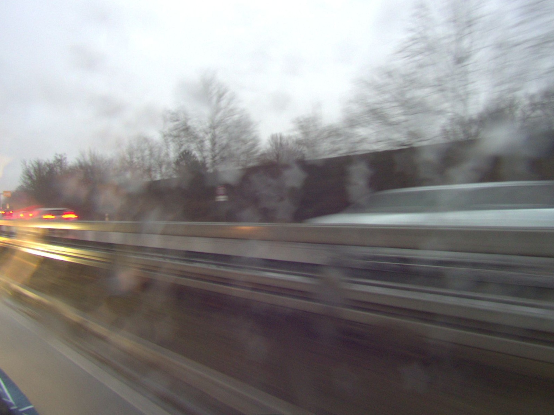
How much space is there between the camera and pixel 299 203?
24.4 metres

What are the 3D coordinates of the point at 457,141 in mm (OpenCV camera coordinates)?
(11318, -4037, 21879)

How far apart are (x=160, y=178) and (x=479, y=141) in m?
33.3

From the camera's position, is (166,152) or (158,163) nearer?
(158,163)

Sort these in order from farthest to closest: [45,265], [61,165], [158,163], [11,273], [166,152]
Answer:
1. [61,165]
2. [166,152]
3. [158,163]
4. [45,265]
5. [11,273]

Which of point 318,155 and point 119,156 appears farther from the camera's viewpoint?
point 119,156

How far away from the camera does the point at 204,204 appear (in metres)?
33.4

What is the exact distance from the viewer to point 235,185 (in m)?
33.2

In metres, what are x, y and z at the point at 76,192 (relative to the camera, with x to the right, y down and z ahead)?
(-32.02, -2.28, 54.58)

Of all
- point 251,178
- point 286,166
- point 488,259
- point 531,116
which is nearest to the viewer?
point 488,259

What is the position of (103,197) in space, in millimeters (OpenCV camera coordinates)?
(-23414, -1228, 46233)

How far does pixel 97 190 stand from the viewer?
52.6m

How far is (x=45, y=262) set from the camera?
9.21 meters

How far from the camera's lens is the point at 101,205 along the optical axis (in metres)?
48.5

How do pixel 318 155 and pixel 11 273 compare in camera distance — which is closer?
pixel 11 273

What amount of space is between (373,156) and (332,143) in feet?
9.83

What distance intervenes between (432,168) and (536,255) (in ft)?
64.3

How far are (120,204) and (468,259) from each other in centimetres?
4709

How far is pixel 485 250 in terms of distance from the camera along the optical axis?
254cm

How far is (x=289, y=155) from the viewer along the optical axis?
1129 inches

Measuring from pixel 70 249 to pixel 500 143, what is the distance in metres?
20.7

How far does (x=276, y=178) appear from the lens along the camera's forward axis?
84.8 feet

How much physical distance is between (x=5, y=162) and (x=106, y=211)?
30.4 metres
